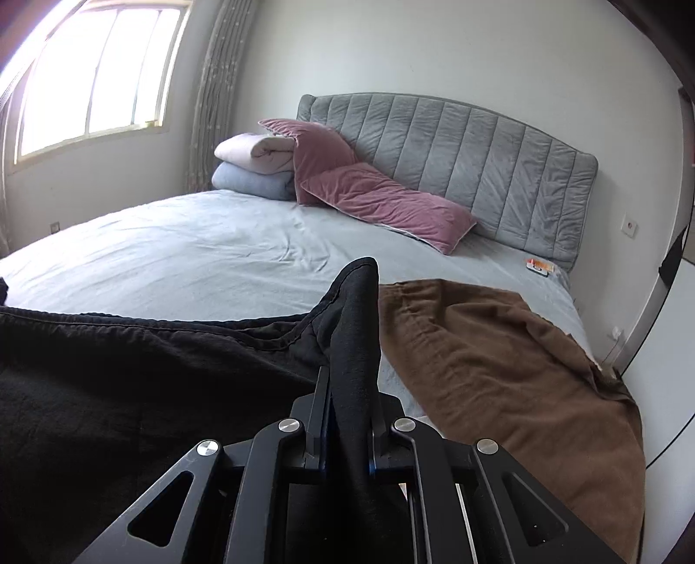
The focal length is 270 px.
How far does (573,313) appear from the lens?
621 mm

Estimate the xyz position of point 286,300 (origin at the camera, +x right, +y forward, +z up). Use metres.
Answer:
(-0.102, 0.435, 0.003)

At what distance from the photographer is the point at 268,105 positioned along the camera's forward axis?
164.5 cm

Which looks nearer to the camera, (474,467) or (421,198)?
(474,467)

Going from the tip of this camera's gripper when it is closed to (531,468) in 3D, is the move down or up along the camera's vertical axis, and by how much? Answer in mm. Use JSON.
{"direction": "down", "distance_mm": 127}

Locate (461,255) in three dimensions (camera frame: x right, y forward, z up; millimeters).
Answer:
(384, 841, 161)

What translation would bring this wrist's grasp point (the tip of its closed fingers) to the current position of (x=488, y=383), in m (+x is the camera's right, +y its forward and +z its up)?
(0.164, 0.145, -0.058)

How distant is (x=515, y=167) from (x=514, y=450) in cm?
125.1

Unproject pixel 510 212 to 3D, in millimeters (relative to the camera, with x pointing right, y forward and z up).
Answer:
(745, 1016, 413)

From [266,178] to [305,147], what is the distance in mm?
233

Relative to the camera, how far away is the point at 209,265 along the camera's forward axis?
0.50 meters

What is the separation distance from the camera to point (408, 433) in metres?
0.07

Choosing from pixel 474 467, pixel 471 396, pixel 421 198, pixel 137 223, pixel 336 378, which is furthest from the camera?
pixel 421 198

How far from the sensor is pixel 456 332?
361 millimetres

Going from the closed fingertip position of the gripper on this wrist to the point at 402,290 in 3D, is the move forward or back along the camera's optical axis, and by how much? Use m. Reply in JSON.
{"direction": "forward", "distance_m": 0.288}

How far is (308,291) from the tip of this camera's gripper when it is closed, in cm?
35.5

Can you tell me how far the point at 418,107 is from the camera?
3.608 feet

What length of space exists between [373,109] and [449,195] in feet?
2.25

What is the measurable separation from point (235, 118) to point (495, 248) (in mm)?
2331

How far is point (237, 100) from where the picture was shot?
1750 millimetres

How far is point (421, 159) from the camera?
1.15 meters

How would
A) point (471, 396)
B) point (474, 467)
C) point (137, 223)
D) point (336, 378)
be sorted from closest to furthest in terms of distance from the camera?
point (474, 467), point (336, 378), point (471, 396), point (137, 223)

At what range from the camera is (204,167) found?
1817mm

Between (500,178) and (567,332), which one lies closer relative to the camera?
(567,332)

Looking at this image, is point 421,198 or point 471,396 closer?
point 471,396

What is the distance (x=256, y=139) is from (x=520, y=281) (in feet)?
4.06

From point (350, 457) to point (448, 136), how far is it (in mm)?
1404
